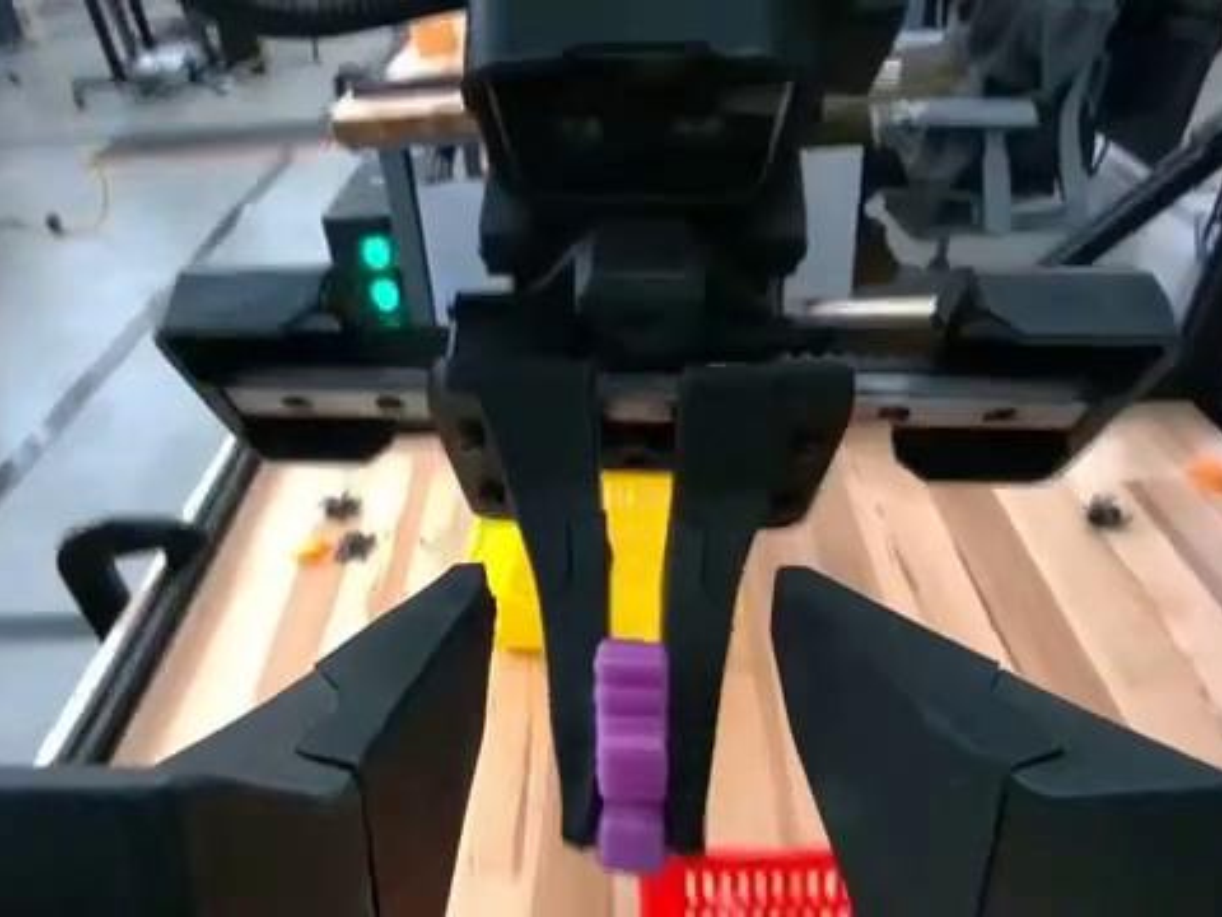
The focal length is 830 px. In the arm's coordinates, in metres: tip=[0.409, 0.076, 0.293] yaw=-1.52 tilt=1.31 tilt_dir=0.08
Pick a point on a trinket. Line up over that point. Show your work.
Trinket: at (627, 729)
Spot straight below the gripper: (651, 707)
Error right in the picture ≈ -0.004 m
Error up in the picture ≈ -0.002 m
Picture right, in the arm's axes = (cos(yaw), sin(yaw)) = (cos(-1.52), sin(-1.52)) = (0.051, -0.999)
Picture up, in the arm's axes = (-sin(yaw), cos(yaw)) = (0.999, 0.051)
Move = error right × picture right + error up × picture up = -0.004 × (0.051, -0.999) + (-0.002) × (0.999, 0.051) = (-0.002, 0.004) m
Target = tip + move = (0.409, 0.076) + (-0.002, 0.004) = (0.407, 0.080) m
Length of the move = √((-0.002)² + 0.004²) = 0.004 m
Lined up before the move (within 0.02 m)? 0.004 < 0.02, so yes
